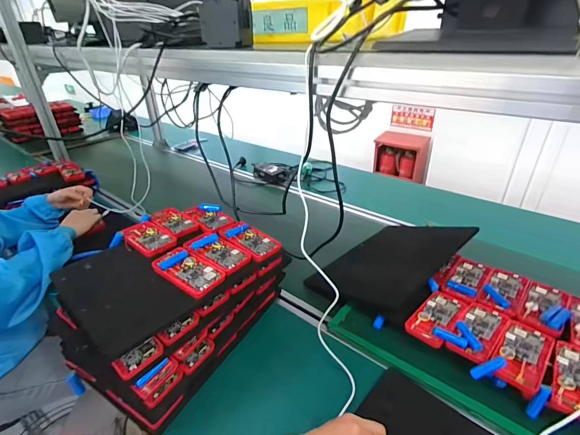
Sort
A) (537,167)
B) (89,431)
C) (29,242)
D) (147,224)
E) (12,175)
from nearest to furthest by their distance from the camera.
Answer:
(147,224), (29,242), (89,431), (12,175), (537,167)

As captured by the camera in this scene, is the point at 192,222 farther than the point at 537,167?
No

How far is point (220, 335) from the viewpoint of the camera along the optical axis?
1.866 feet

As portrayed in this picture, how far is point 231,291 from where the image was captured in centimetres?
56.1

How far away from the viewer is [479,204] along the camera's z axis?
852 millimetres

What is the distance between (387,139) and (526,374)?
2.096 meters

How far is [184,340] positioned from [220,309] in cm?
7.2

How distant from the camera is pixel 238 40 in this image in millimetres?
557

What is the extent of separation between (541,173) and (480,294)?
5.025 ft

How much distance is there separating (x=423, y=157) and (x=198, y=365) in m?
2.131

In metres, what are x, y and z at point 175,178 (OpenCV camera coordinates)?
(-0.600, -0.207, 1.703)

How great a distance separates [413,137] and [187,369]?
2.198m

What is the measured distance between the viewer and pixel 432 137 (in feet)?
7.267

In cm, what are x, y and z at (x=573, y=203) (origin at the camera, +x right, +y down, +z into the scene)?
(147.1, -7.5, 168.8)

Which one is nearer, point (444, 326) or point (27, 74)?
point (444, 326)

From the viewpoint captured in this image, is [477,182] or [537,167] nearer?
[537,167]

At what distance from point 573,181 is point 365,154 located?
1.179m

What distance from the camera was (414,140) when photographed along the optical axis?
2278 millimetres

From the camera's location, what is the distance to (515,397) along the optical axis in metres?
0.487

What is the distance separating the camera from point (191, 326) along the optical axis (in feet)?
1.679

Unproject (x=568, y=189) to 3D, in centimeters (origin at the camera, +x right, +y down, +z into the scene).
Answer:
(144.4, -14.4, 168.5)

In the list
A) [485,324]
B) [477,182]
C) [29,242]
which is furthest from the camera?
[477,182]

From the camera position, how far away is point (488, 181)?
1907 millimetres
